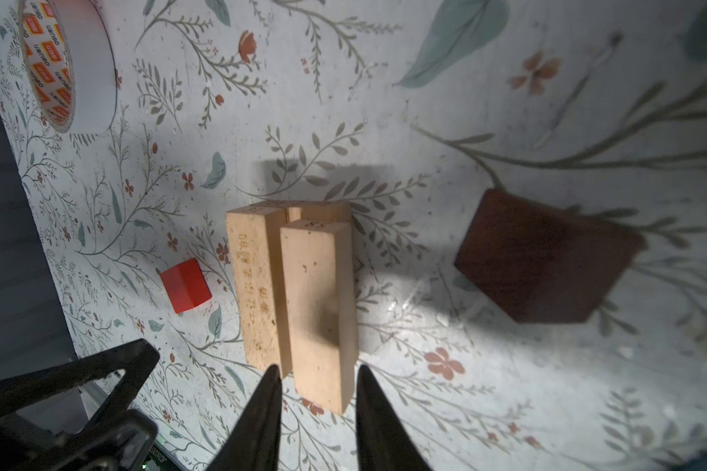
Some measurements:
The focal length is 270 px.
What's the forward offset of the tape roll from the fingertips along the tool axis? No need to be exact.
roughly 14 centimeters
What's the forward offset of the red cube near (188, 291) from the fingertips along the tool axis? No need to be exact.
roughly 8 centimeters
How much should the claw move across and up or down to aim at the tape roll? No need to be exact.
left: 16 centimeters, up: 11 centimeters
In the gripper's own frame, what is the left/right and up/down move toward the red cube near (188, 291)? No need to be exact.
left: 9 centimeters, down: 3 centimeters
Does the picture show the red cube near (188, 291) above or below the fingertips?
above
